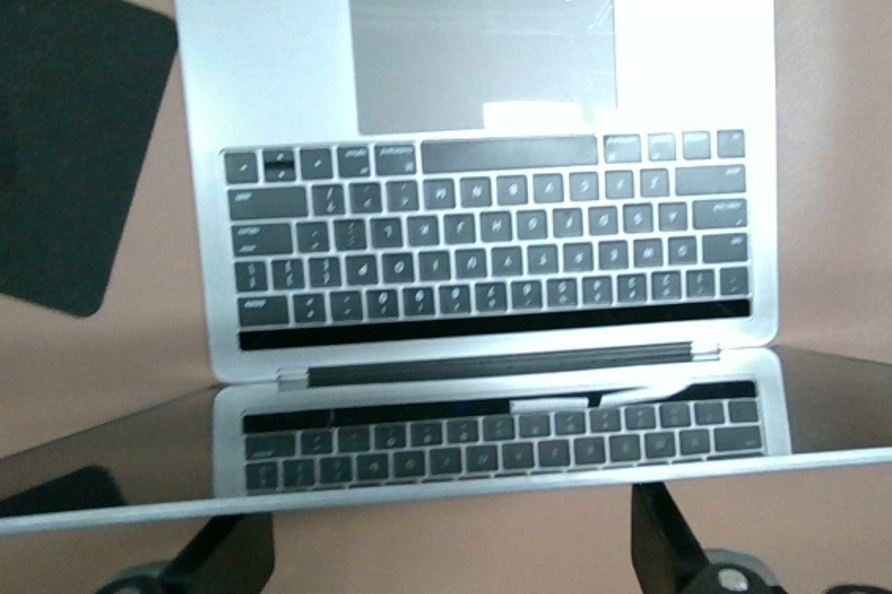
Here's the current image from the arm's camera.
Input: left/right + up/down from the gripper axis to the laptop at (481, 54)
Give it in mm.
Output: right by 4 mm; up by 156 mm
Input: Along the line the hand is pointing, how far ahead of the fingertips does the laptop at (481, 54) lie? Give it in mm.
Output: 160 mm
